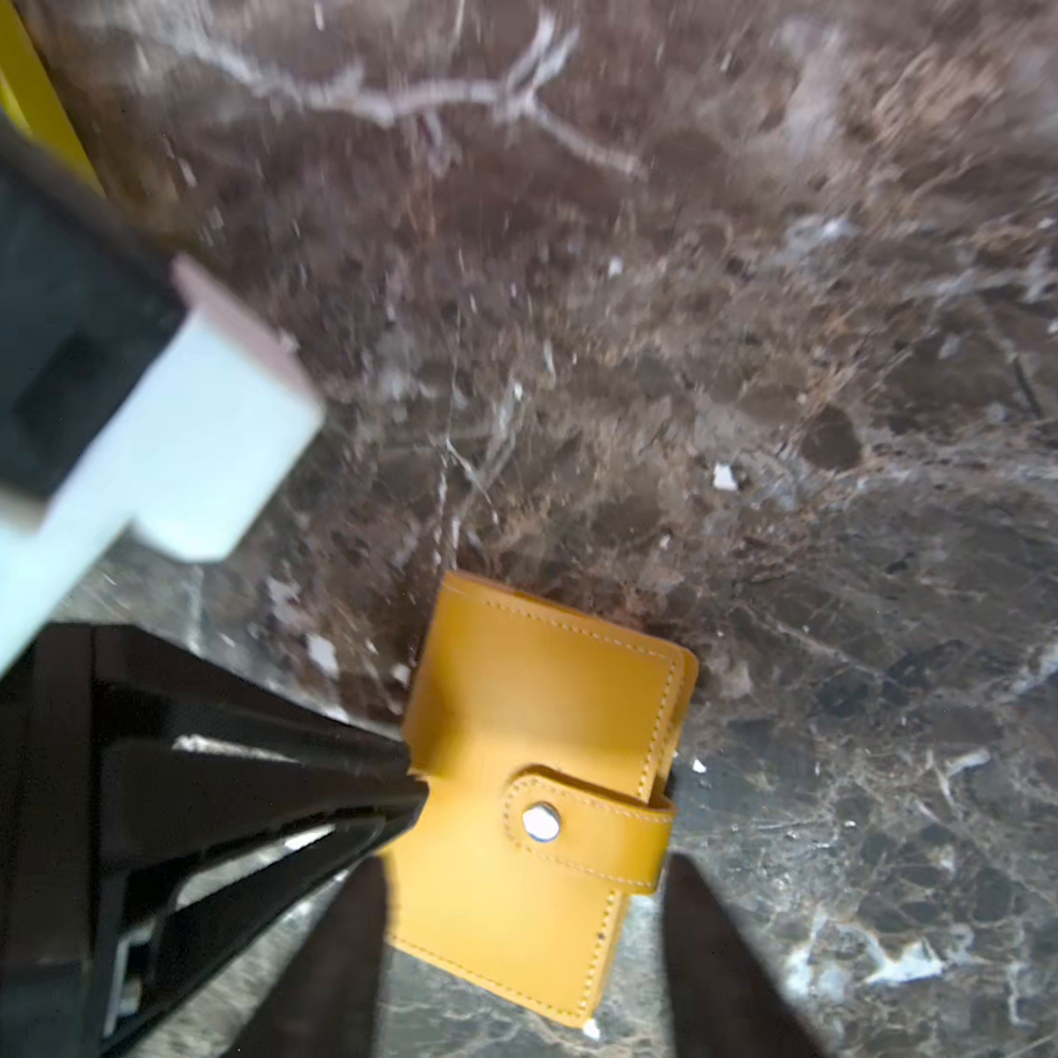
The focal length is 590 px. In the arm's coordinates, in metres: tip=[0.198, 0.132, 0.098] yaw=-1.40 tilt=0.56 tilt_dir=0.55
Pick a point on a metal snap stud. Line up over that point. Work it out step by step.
Metal snap stud: at (540, 817)
Spot straight below the gripper: (572, 755)
Gap right in the image: about -0.009 m
Gap up in the image: about -0.015 m
Image right, in the arm's axes = (cos(yaw), sin(yaw)) = (cos(-1.40), sin(-1.40)) = (0.170, -0.985)
Image up, in the arm's axes = (-sin(yaw), cos(yaw)) = (0.985, 0.170)
Move = gap right * image right + gap up * image up = -0.009 * (0.170, -0.985) + (-0.015) * (0.985, 0.170) = (-0.016, 0.006) m
New position = tip + move = (0.198, 0.132) + (-0.016, 0.006) = (0.182, 0.138) m
Distance to move = sqrt((-0.016)^2 + 0.006^2) = 0.017 m
Lined up already (within 0.02 m)? 0.017 < 0.02, so yes
